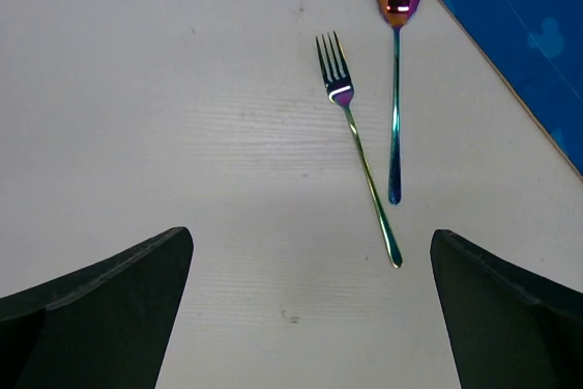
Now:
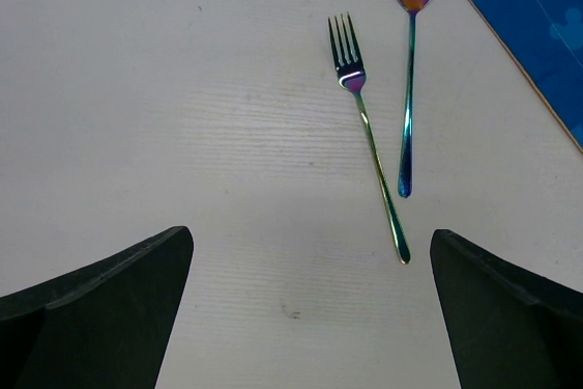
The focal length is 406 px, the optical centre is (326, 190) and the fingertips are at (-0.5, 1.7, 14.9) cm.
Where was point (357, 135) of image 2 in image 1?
[348, 146]
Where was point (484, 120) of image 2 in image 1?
[467, 128]
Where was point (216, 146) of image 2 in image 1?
[213, 161]
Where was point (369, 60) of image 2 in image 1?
[356, 75]
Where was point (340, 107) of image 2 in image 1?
[330, 120]
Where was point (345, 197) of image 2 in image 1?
[338, 206]
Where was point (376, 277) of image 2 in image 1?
[370, 281]
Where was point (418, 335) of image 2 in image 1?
[413, 336]
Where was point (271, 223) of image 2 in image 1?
[269, 233]
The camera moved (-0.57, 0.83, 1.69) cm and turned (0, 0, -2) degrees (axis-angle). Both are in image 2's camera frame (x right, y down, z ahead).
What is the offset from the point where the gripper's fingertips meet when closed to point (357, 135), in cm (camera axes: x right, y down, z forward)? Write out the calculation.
Match in image 1: (348, 146)
Lens distortion: small
Corrected for the turn = (348, 146) rotated by (0, 0, 2) degrees = (350, 147)
Shift in y = 147 - 135 = 12 px
Pixels from centre = 147 - 190 = -43 px
Depth = (focal length * move down - pixels from centre * move ahead) / shift = (406 * 0.83 - (-43) * 1.69) / 12 = (336.98 - (-72.67)) / 12 = 409.65 / 12 = 34.1 cm
Right of the camera = (x - centre x) * depth / focal length = (357 - 326) * 34.1 / 406 = 2.6 cm
Down from the camera = (y - centre y) * depth / focal length = (135 - 190) * 34.1 / 406 = -4.6 cm
From the fingertips = (right, down, depth) - fingertips = (2.6, -4.6, 34.1) - (-0.5, 1.7, 14.9) = (3.1, -6.3, 19.2) cm
Between the fingers? no
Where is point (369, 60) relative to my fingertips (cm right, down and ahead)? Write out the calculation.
Match in image 1: (356, 75)
Lens distortion: small
Corrected for the turn = (356, 75) rotated by (0, 0, 2) degrees = (360, 76)
Shift in y = 76 - 60 = 16 px
Pixels from centre = 76 - 190 = -114 px
Depth = (focal length * move down - pixels from centre * move ahead) / shift = (406 * 0.83 - (-114) * 1.69) / 16 = (336.98 - (-192.66)) / 16 = 529.64 / 16 = 33.1 cm
Right of the camera = (x - centre x) * depth / focal length = (369 - 326) * 33.1 / 406 = 3.5 cm
Down from the camera = (y - centre y) * depth / focal length = (60 - 190) * 33.1 / 406 = -10.6 cm
From the fingertips = (right, down, depth) - fingertips = (3.5, -10.6, 33.1) - (-0.5, 1.7, 14.9) = (4.0, -12.3, 18.2) cm
Between the fingers? no
